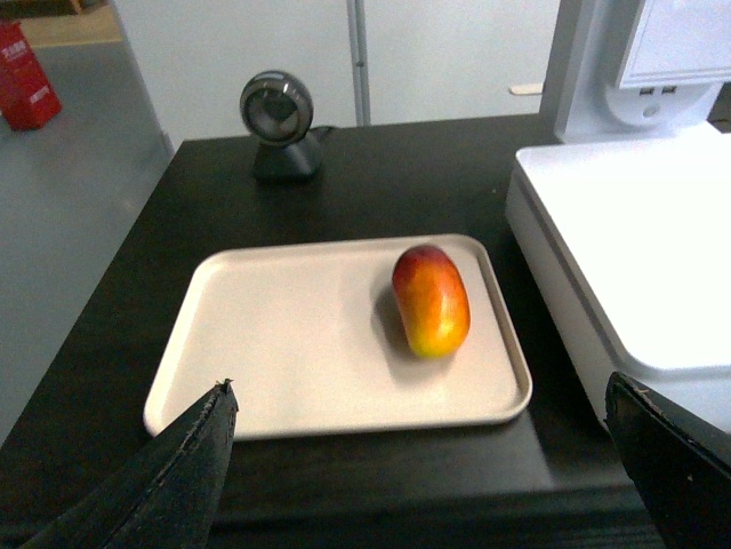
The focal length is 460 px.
For my lab report, what is the width of the beige tray at column 298, row 323? approx. 302 mm
More than 200 mm wide: is that true of the round grey barcode scanner at column 275, row 103? no
